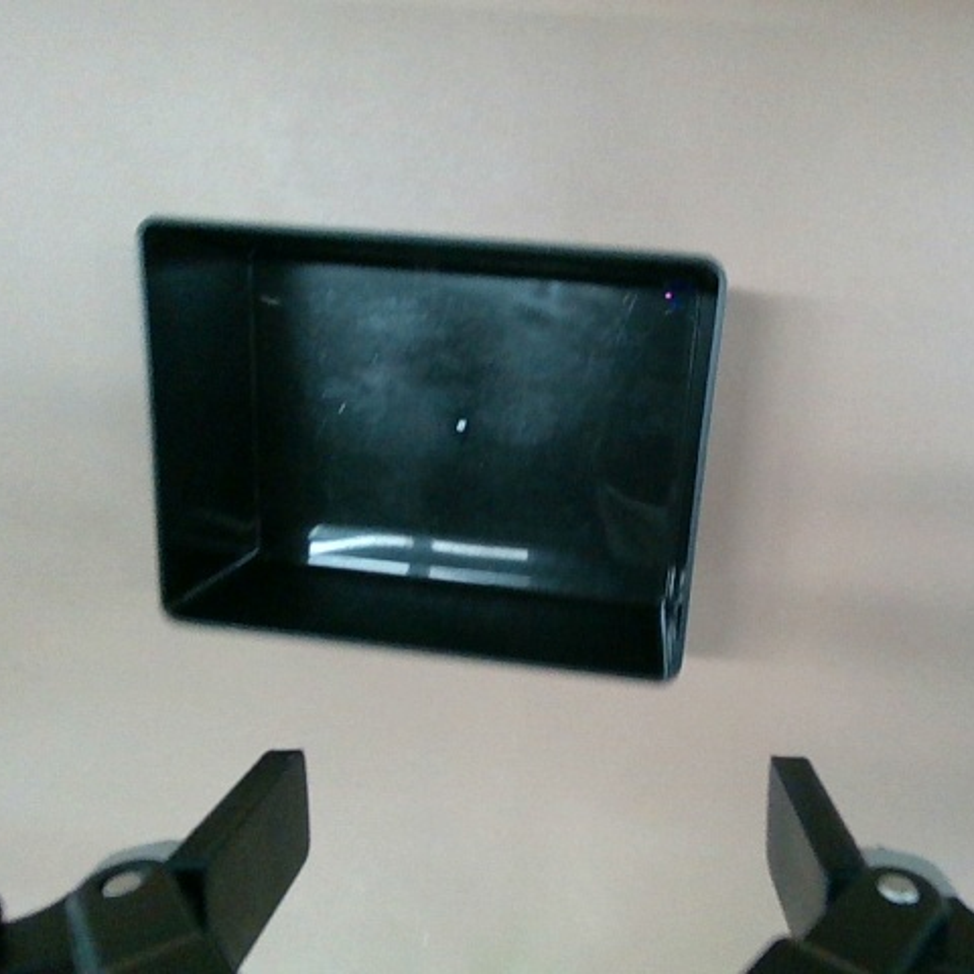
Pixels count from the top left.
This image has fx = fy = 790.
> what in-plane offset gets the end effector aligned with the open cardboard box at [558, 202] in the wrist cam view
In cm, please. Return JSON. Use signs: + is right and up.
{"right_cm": null, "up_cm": null}
